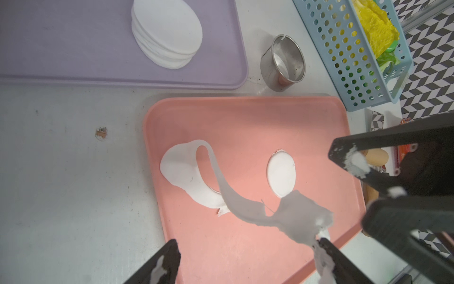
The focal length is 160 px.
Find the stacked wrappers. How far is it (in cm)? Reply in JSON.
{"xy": [167, 32], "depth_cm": 17.2}
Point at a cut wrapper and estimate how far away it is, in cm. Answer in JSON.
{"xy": [281, 173], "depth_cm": 26.5}
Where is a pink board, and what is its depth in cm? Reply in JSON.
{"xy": [245, 123], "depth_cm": 24.8}
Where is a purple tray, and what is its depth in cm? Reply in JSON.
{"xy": [61, 49], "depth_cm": 15.6}
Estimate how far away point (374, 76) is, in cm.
31.0
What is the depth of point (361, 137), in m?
0.116
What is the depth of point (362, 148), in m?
0.118
